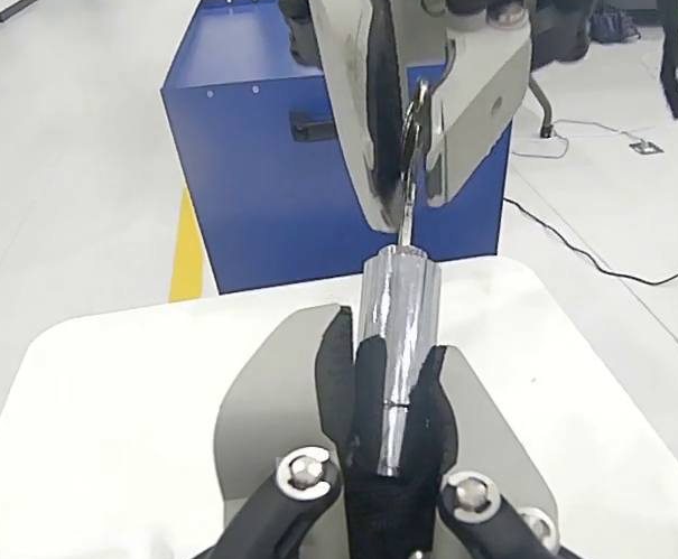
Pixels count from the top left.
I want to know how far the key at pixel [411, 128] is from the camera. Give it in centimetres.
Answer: 12.5 cm
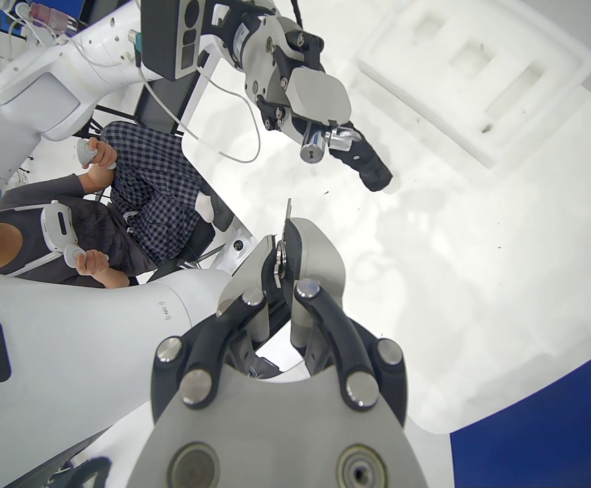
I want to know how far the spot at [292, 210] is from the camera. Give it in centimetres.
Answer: 52.4 cm
